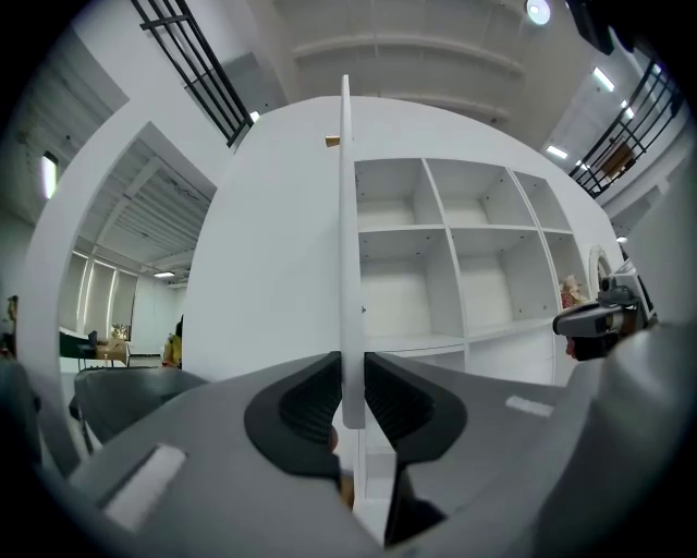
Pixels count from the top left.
Estimate the depth separation of the spot at pixel 271,187 relative to the spot at pixel 366,170. Answer: 29 centimetres
Quick one: the spot at pixel 300,142 nearer the lens than the spot at pixel 210,269? (Y/N) Answer: N
How far back is the spot at pixel 277,152 relative to the spot at pixel 224,328, as seen by the camera? Answer: 30 centimetres
Report the depth value at the spot at pixel 407,329. Answer: 58 centimetres
How far are the spot at pixel 300,142 and the spot at pixel 224,328 from each other? Answer: 129 centimetres
